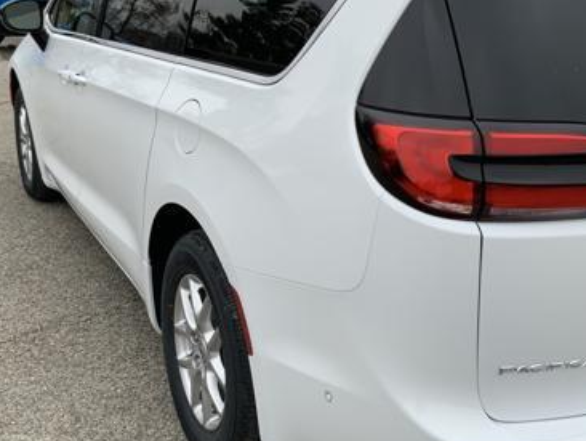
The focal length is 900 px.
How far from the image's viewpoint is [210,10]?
2897 millimetres

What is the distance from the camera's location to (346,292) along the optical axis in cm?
206

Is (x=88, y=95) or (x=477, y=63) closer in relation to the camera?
(x=477, y=63)

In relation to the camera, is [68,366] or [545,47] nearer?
[545,47]

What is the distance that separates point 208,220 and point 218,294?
0.70 feet

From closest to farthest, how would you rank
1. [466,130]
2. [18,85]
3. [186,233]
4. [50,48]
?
1. [466,130]
2. [186,233]
3. [50,48]
4. [18,85]

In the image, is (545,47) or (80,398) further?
(80,398)

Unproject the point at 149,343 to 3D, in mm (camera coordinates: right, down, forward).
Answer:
(-607, 522, 3841)

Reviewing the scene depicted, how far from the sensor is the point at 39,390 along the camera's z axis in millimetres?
3423

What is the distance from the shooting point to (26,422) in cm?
319

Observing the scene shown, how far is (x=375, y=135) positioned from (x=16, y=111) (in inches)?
170

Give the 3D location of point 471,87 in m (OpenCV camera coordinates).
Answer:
(0.38, -0.29, 1.93)

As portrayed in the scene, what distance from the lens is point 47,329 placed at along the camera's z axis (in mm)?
3966

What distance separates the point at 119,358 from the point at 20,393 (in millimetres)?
450

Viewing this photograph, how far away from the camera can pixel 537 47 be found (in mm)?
1965

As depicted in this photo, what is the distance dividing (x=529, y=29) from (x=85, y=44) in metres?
2.52

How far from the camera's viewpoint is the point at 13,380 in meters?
3.49

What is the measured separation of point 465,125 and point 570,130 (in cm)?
23

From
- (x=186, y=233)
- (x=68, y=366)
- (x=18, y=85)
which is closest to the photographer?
(x=186, y=233)

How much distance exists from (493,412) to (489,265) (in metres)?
0.34

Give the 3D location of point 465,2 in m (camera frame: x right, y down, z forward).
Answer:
(0.38, -0.48, 1.96)

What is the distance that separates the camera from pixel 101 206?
3837 mm

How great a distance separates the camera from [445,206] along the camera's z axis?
1.92m
